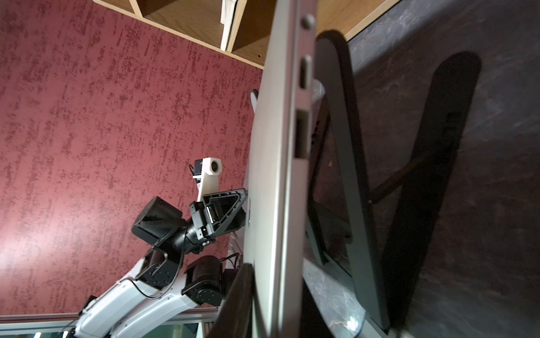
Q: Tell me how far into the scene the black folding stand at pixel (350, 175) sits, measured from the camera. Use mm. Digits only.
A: 123
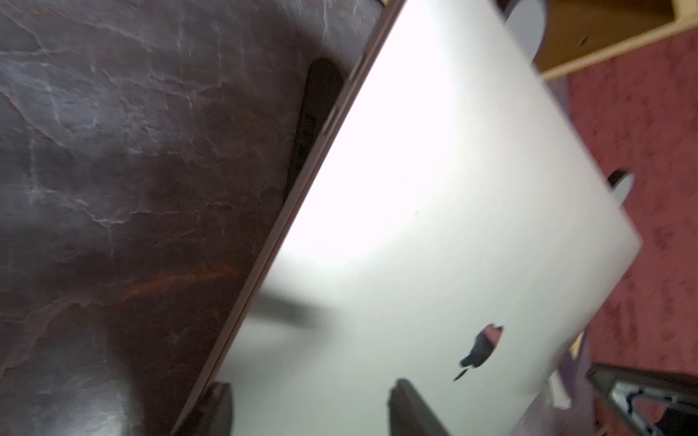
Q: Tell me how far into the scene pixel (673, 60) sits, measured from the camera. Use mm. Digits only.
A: 684
